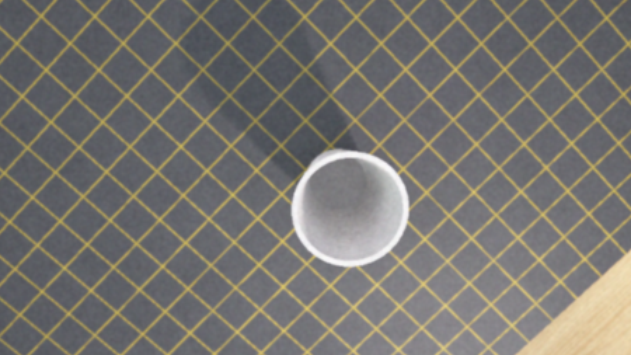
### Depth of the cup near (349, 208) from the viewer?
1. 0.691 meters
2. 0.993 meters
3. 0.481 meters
3. 0.481 meters

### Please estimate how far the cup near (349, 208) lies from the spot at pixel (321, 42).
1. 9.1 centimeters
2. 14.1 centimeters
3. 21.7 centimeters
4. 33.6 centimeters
2. 14.1 centimeters

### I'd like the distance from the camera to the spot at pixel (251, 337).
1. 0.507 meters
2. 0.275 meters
1. 0.507 meters

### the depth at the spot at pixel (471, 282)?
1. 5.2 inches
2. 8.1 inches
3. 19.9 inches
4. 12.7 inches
3. 19.9 inches

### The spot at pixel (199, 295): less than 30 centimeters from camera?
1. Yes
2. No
2. No

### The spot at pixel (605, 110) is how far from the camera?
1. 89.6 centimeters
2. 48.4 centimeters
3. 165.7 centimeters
2. 48.4 centimeters

